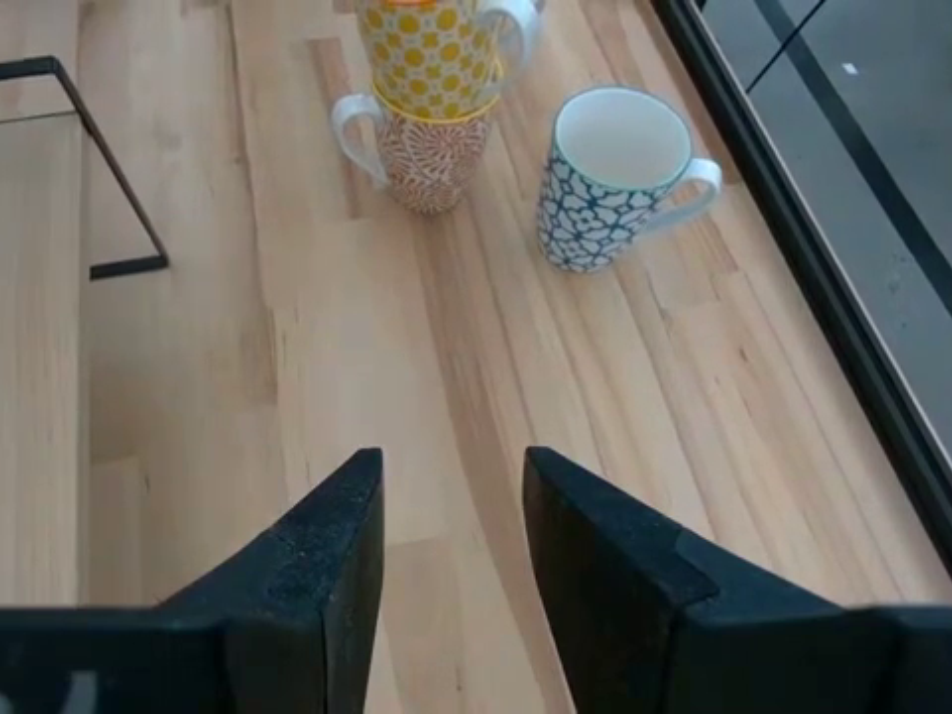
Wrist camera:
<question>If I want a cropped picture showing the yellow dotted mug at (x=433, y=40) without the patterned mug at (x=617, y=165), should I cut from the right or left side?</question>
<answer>right</answer>
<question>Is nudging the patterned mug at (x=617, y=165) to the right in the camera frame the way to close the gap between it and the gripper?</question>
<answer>no</answer>
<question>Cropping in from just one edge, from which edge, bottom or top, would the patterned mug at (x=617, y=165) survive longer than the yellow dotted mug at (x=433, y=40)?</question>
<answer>top</answer>
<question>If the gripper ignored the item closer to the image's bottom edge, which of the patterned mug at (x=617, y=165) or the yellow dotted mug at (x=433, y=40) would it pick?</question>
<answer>the yellow dotted mug</answer>
